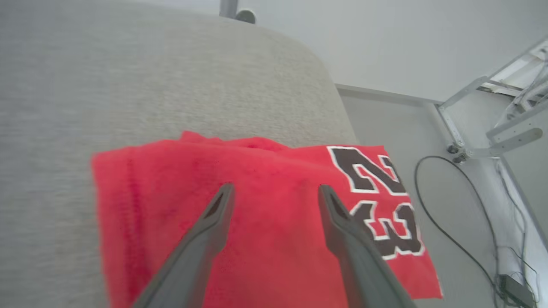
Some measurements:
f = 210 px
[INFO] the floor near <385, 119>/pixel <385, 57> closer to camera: Pixel <385, 57>
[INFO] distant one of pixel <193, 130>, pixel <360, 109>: Pixel <360, 109>
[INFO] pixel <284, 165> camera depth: 153 mm
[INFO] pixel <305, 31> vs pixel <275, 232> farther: Pixel <305, 31>
